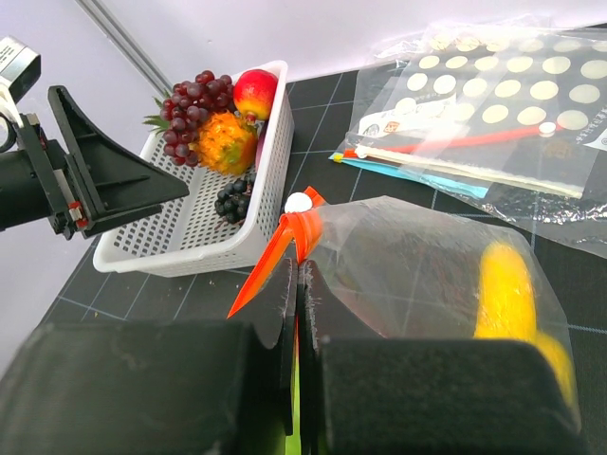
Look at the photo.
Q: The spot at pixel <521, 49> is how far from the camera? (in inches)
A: The spot at pixel <521, 49> sits about 19 in away.
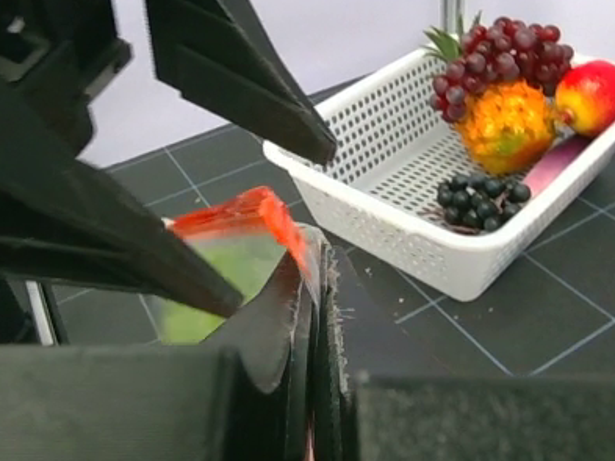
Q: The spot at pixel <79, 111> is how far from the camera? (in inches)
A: The spot at pixel <79, 111> sits about 8 in away.
